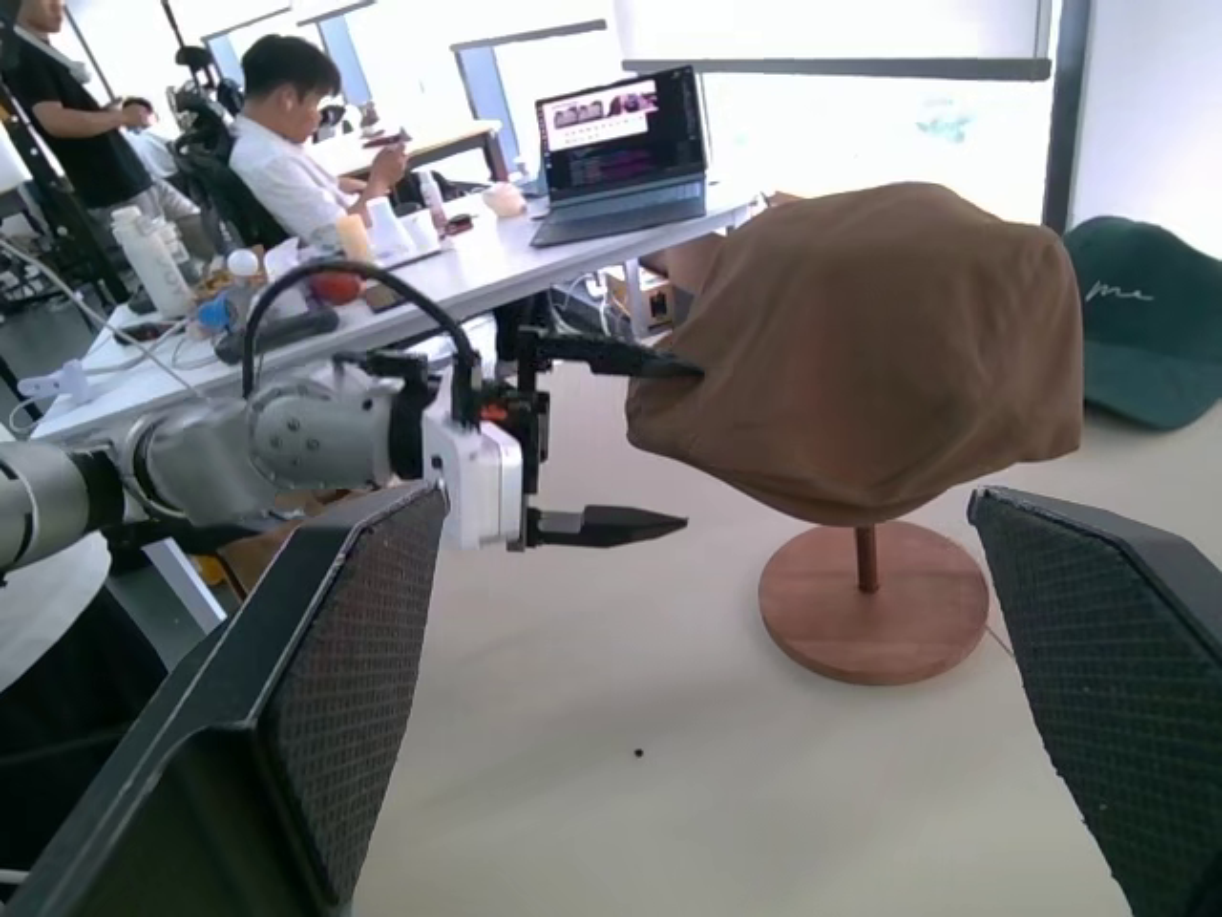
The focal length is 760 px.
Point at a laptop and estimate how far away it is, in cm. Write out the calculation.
Location: (625, 163)
Opposite edges: (545, 170), (703, 140)
Apparent span = √((703 − 545)² + (170 − 140)²) = 161 px
Actual span ≈ 29.8 cm
Depth = focal length × actual span ÷ apparent span = 760 × 29.8 ÷ 161 = 140.7 cm
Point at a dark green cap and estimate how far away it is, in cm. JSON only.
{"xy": [1152, 291], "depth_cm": 62.9}
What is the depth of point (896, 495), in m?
0.328
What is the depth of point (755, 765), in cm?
39.3
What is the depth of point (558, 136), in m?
1.390
